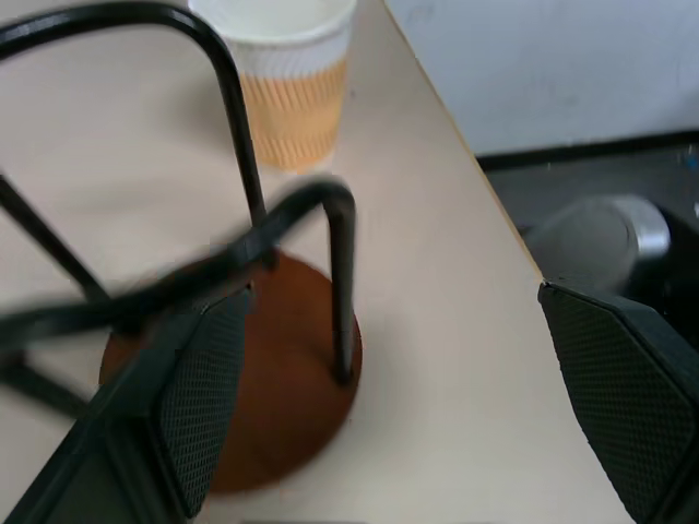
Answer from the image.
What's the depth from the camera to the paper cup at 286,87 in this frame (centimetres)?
18.5 cm

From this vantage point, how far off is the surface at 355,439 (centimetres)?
17.0 cm

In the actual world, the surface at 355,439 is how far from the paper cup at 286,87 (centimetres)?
15.0 cm

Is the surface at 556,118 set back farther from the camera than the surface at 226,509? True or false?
true

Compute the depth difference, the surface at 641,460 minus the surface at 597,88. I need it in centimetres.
-82.5 cm

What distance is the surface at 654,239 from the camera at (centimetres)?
31.4 cm

